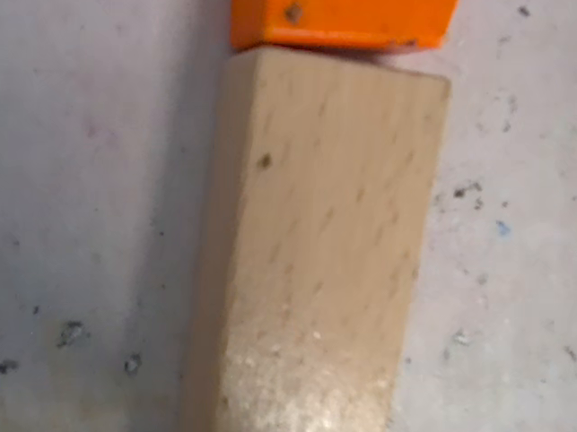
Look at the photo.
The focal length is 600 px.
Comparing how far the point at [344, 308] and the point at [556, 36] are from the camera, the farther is the point at [556, 36].
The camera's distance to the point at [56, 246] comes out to 8.2cm.
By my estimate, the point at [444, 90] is 8.8cm from the camera.
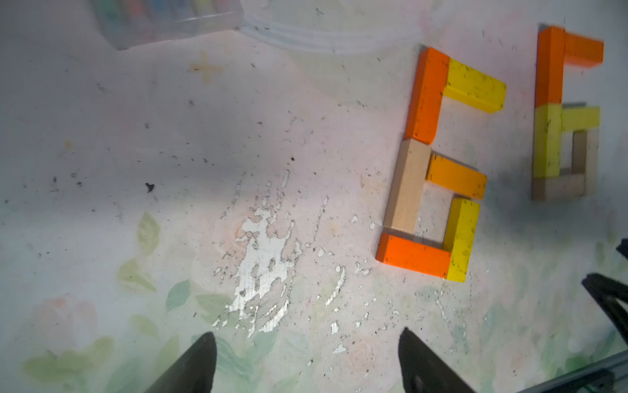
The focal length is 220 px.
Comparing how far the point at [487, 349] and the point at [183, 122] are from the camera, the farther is the point at [487, 349].
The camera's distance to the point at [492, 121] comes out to 27.7cm.
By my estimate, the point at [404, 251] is 23.3cm from the camera.
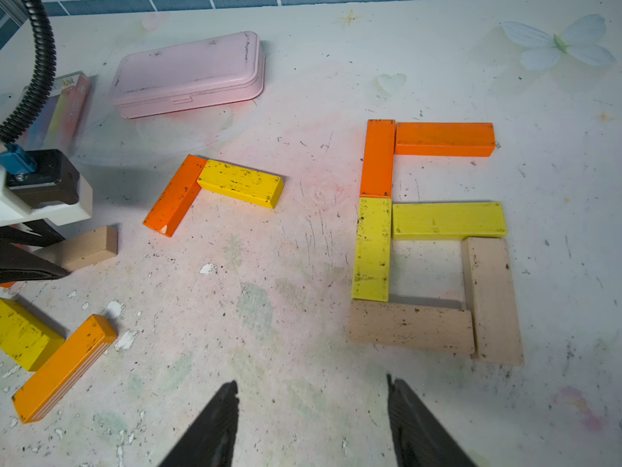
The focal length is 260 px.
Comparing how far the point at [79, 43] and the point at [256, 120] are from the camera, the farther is the point at [79, 43].
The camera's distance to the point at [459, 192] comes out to 25.3cm.
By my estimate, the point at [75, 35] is 47.7cm from the camera.
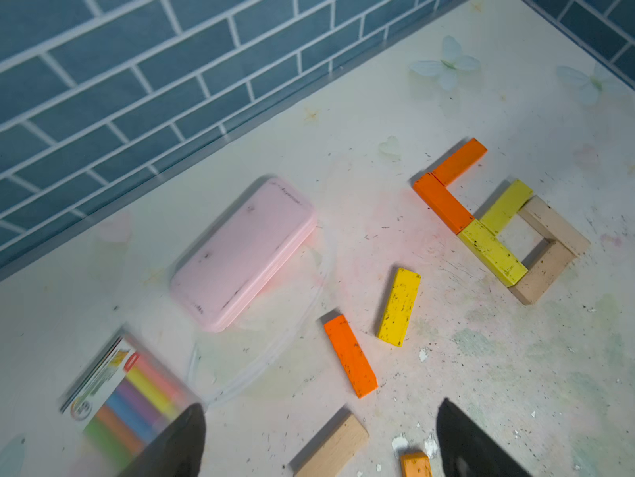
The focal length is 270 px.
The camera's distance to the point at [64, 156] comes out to 30.6cm.
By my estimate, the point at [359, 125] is 42.8cm from the camera.
